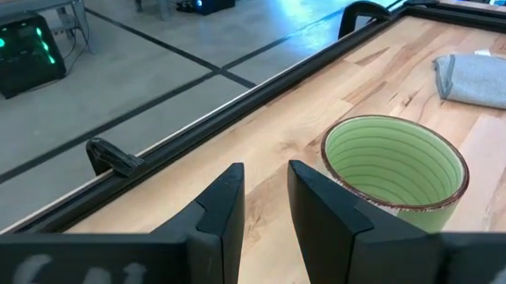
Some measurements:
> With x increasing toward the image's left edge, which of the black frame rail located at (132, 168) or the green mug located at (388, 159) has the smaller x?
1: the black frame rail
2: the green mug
2
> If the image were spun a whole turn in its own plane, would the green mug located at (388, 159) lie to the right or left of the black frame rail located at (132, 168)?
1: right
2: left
1
